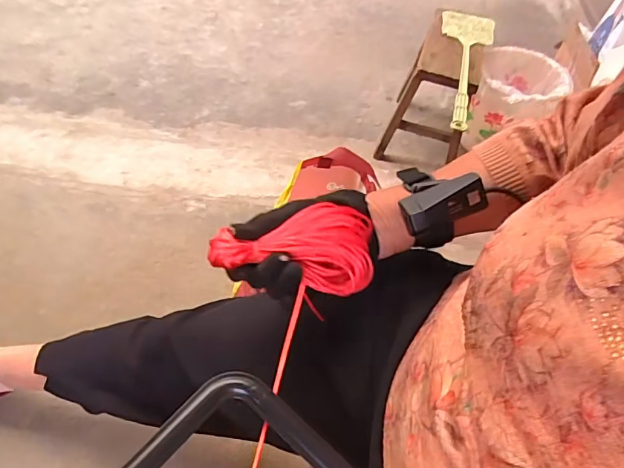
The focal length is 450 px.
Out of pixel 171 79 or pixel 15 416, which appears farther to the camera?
pixel 171 79

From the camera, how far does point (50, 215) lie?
1.044 metres

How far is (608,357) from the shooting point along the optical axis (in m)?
0.185

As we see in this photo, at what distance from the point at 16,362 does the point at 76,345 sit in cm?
11.6

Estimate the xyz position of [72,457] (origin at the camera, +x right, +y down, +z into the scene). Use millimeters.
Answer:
(-401, 375, 733)

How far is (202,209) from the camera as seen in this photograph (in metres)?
1.098

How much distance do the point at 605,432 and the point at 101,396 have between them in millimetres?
604

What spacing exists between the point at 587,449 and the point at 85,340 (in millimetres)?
654

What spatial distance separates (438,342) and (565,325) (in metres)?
0.115

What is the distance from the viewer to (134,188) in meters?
1.102

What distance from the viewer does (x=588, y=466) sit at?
18.9 centimetres

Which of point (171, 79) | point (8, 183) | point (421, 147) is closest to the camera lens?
point (8, 183)

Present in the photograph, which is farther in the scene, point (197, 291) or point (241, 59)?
point (241, 59)

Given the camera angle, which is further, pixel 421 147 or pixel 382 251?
pixel 421 147

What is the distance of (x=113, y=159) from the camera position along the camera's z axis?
3.866 feet

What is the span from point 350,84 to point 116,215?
32.14 inches

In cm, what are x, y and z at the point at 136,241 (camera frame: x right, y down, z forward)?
(-40.0, 1.6, 101.6)

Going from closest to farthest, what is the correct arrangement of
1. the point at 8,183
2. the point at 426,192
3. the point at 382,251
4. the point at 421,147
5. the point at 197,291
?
the point at 426,192
the point at 382,251
the point at 197,291
the point at 8,183
the point at 421,147

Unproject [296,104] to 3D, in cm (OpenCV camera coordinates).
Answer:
(-4.9, -38.6, 136.5)

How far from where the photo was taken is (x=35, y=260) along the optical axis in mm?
975

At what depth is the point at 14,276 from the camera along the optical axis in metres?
0.950

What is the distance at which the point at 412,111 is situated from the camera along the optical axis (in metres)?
1.346

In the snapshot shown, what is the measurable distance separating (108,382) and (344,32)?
4.548 feet
